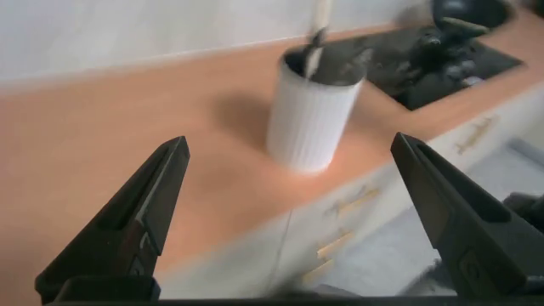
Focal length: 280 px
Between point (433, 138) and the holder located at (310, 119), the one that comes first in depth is the holder located at (310, 119).
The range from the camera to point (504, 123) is 101 cm.
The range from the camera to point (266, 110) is 70 cm.
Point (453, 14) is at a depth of 100 cm.
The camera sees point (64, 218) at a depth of 43 cm.
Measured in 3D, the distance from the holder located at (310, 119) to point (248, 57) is 51 cm.
